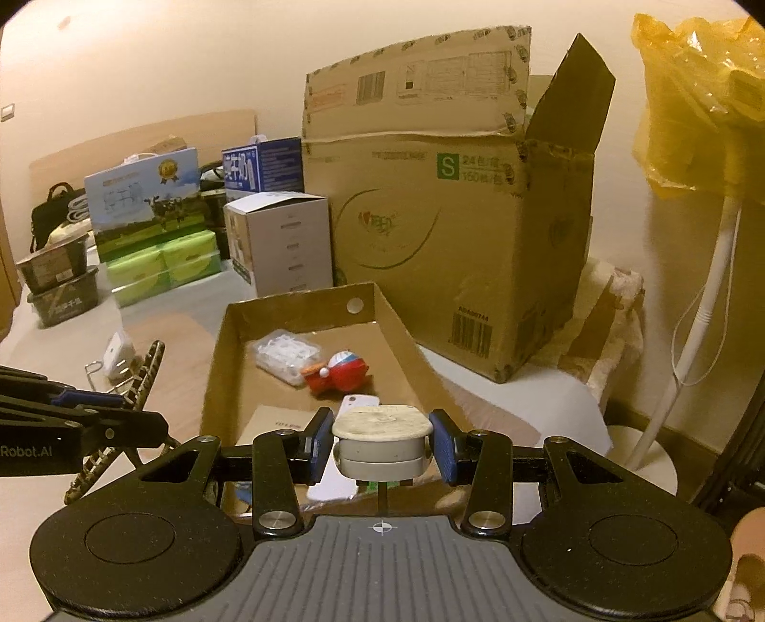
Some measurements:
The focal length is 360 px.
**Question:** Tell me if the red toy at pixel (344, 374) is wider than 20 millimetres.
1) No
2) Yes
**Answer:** 2)

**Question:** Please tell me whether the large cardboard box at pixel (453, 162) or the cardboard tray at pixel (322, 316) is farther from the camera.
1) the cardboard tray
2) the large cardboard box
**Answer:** 1)

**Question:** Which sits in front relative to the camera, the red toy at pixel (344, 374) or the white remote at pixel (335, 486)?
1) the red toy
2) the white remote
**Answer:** 2)

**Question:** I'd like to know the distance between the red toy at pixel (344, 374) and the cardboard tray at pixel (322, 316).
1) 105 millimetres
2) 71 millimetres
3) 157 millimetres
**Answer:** 3)

